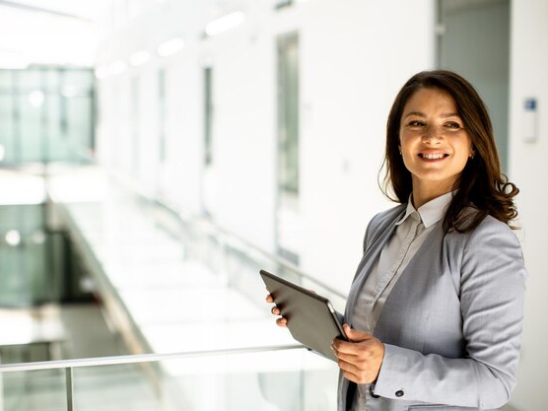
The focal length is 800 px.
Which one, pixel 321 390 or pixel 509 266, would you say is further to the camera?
pixel 321 390

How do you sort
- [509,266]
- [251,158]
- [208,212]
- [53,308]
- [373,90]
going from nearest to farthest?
[509,266] → [373,90] → [251,158] → [208,212] → [53,308]

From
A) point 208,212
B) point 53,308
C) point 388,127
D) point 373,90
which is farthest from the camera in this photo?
point 53,308

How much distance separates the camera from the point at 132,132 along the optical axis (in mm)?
27881

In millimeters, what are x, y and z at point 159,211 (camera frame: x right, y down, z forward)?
(-1958, 101, 13593)

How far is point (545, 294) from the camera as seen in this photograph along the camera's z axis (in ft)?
17.6

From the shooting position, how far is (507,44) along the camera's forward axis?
19.8 ft

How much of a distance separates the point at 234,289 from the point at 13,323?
26343mm

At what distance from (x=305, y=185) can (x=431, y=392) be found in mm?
8383

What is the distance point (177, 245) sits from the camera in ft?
40.2

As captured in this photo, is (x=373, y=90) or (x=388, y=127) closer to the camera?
(x=388, y=127)

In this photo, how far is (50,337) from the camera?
31034mm

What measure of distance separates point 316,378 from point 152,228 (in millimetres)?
10471

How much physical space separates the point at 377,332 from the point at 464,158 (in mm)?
494

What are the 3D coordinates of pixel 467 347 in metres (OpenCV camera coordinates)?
(0.46, 0.33, 1.87)

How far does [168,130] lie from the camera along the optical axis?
66.0 feet

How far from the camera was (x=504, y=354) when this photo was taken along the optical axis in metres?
1.83

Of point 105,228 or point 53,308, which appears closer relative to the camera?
point 105,228

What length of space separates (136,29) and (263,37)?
1424 centimetres

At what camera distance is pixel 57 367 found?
2.90m

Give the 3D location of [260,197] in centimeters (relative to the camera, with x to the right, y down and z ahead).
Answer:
(-21, -12, 1228)

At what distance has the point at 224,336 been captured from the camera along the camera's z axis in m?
9.18

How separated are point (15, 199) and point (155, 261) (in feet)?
79.1
